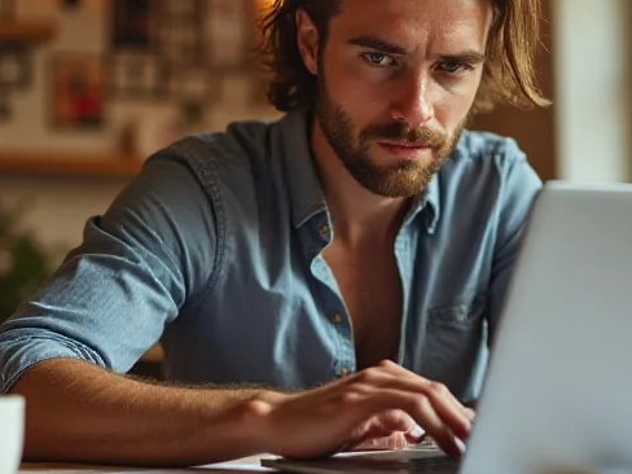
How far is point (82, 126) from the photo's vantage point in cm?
480

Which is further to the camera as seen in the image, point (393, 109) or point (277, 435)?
point (393, 109)

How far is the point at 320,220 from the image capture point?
1.70m

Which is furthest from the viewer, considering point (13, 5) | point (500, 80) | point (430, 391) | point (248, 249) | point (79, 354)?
point (13, 5)

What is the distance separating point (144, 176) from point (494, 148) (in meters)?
0.53

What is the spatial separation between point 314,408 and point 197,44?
159 inches

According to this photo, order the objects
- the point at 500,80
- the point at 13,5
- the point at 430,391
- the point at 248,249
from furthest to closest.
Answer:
the point at 13,5 → the point at 500,80 → the point at 248,249 → the point at 430,391

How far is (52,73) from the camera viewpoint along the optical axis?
4.76m

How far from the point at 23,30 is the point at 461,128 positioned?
316 cm

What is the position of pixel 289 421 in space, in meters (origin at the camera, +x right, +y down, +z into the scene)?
(-0.02, 0.15, 1.08)

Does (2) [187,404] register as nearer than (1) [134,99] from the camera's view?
Yes

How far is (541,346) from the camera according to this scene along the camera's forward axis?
0.89m

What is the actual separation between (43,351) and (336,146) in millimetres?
568

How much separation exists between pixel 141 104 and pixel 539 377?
13.5 feet

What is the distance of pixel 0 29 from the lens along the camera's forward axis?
4542 millimetres

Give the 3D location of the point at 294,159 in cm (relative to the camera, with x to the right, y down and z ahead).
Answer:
(-3, -10, 175)

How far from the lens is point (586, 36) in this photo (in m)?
4.07

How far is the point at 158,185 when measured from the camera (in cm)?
162

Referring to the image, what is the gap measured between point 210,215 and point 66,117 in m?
3.26

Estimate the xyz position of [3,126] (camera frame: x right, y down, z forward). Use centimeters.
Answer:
(-112, -40, 469)

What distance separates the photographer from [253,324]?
1667 millimetres

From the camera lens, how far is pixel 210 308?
1.67 meters
